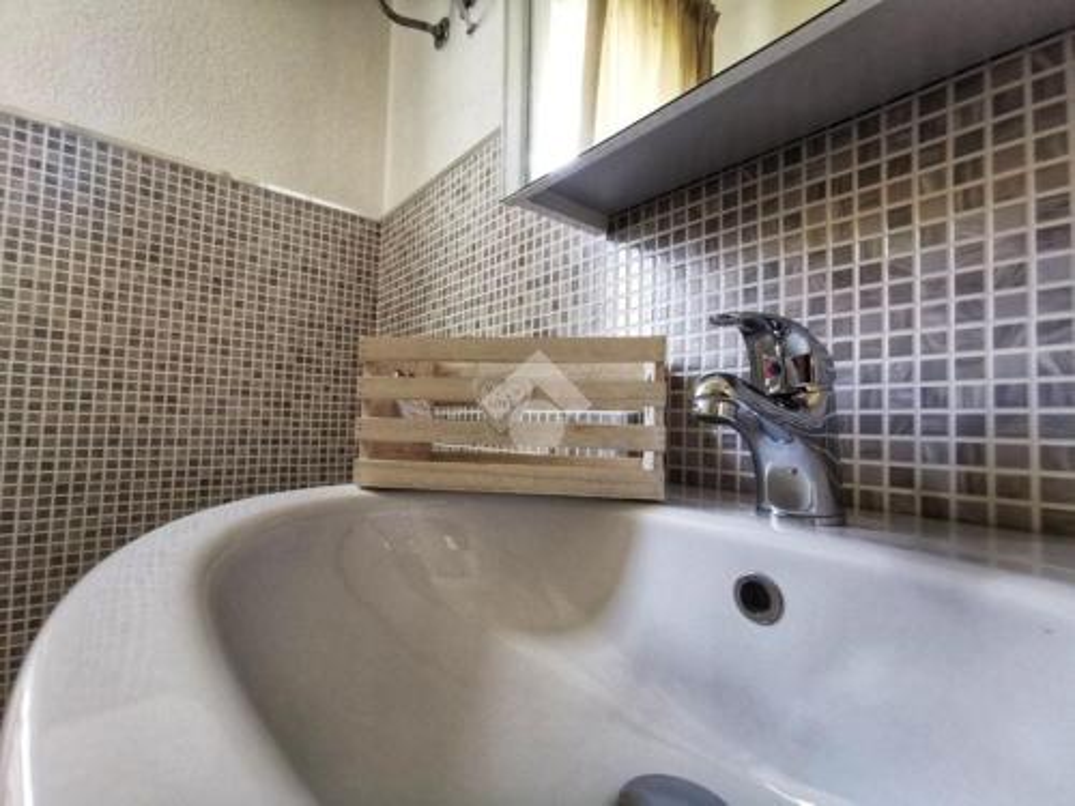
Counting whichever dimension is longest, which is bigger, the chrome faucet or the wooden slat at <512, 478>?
the wooden slat
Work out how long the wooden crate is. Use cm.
22.7 cm
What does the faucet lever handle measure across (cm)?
5.0 cm
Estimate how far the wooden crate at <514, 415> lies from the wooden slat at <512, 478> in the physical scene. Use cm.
4.8 cm
